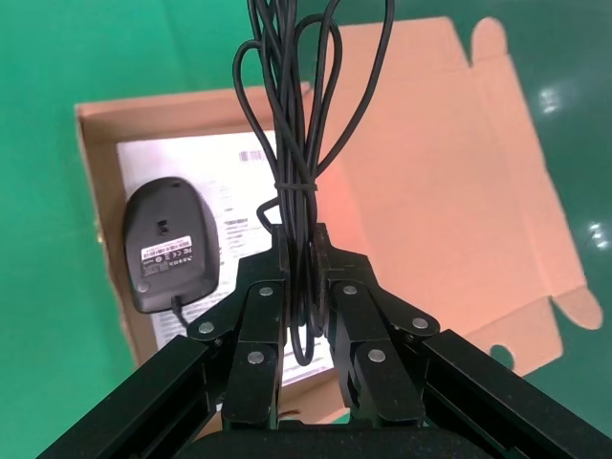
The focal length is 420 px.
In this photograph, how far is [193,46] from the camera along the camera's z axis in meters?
0.349

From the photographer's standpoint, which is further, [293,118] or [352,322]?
[293,118]

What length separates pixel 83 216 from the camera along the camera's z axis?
0.278 metres

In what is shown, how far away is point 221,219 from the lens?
1.055 ft

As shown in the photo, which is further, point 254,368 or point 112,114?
point 112,114

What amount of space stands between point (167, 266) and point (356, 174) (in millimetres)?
165

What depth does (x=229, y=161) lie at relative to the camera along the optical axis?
1.099 ft

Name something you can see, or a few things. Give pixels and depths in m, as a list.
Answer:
- box wall (105,190): 0.285 m
- mouse (167,244): 0.272 m

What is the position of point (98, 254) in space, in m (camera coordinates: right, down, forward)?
(-0.143, 0.017, 0.277)

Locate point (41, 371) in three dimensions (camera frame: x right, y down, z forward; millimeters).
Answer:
(-166, 89, 246)

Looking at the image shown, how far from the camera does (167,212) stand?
0.905 feet

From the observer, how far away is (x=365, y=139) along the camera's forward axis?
1.153ft

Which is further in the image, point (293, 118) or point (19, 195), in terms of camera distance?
point (19, 195)

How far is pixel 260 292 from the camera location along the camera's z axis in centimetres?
11.4

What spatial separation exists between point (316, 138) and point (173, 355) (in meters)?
0.082

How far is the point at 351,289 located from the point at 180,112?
0.750 ft

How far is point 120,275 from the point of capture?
11.04 inches

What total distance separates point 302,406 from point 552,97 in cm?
50.9
